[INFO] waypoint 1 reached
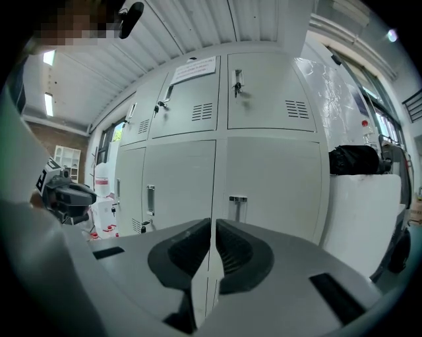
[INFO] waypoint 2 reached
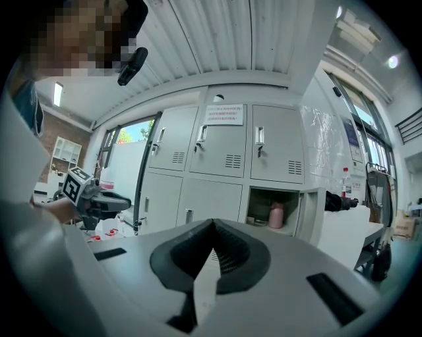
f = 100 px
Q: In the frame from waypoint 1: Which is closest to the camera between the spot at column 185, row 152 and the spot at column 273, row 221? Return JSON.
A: {"estimate": "spot at column 273, row 221"}
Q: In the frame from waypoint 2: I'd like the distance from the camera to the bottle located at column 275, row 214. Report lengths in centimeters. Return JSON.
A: {"estimate_cm": 46.2}
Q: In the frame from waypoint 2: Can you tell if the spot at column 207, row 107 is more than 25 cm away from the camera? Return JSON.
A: {"estimate": true}
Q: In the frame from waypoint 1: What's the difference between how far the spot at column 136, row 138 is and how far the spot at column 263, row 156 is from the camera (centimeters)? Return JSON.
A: {"estimate_cm": 15.9}
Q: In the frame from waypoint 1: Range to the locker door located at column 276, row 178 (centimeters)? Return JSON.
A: {"estimate_cm": 22.2}
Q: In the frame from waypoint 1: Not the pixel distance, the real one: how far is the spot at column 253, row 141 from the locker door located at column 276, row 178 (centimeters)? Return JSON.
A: {"estimate_cm": 11.0}
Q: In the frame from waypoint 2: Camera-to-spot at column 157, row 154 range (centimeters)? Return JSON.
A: {"estimate_cm": 57.6}
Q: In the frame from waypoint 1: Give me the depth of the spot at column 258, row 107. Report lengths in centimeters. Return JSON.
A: {"estimate_cm": 25.3}
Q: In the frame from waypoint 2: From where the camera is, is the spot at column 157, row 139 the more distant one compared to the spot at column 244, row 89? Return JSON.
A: {"estimate": false}
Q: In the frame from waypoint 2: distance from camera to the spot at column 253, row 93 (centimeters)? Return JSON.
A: {"estimate_cm": 108.6}
